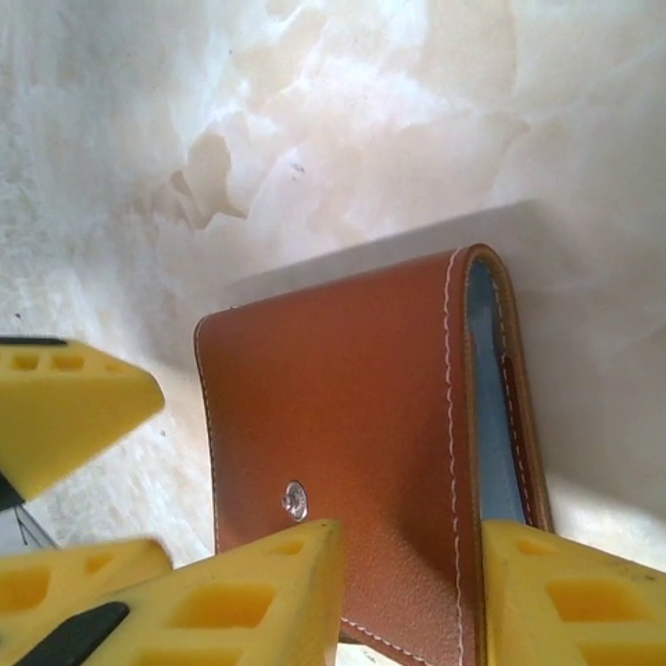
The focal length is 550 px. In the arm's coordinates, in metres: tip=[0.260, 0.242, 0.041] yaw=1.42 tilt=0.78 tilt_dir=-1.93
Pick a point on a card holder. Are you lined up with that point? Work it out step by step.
Card holder: at (369, 403)
Where the gripper would land if lowered straight down: (426, 534)
Offset right in the image ~ -0.019 m
Offset up in the image ~ 0.018 m
Image right, in the arm's axes = (cos(yaw), sin(yaw)) = (cos(1.42), sin(1.42)) = (0.150, 0.989)
Image up, in the arm's axes = (-sin(yaw), cos(yaw)) = (-0.989, 0.150)
Move = offset right * image right + offset up * image up = -0.019 * (0.150, 0.989) + 0.018 * (-0.989, 0.150) = (-0.021, -0.016) m
Target = tip + move = (0.260, 0.242) + (-0.021, -0.016) = (0.239, 0.226) m
Distance to move = sqrt((-0.021)**2 + (-0.016)**2) = 0.026 m
Lined up (within 0.02 m)? 0.026 >= 0.02, so no
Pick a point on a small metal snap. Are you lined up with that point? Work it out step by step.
Small metal snap: at (294, 493)
Where the gripper would land if lowered straight down: (426, 534)
Offset right in the image ~ -0.042 m
Offset up in the image ~ -0.010 m, ignoring height (the point only appears above the landing spot because of the viewpoint)
Image right, in the arm's axes = (cos(yaw), sin(yaw)) = (cos(1.42), sin(1.42)) = (0.150, 0.989)
Image up, in the arm's axes = (-sin(yaw), cos(yaw)) = (-0.989, 0.150)
Move = offset right * image right + offset up * image up = -0.042 * (0.150, 0.989) + (-0.010) * (-0.989, 0.150) = (0.004, -0.043) m
Target = tip + move = (0.260, 0.242) + (0.004, -0.043) = (0.264, 0.199) m
Distance to move = sqrt(0.004**2 + (-0.043)**2) = 0.043 m
Lined up (within 0.02 m)? 0.043 >= 0.02, so no
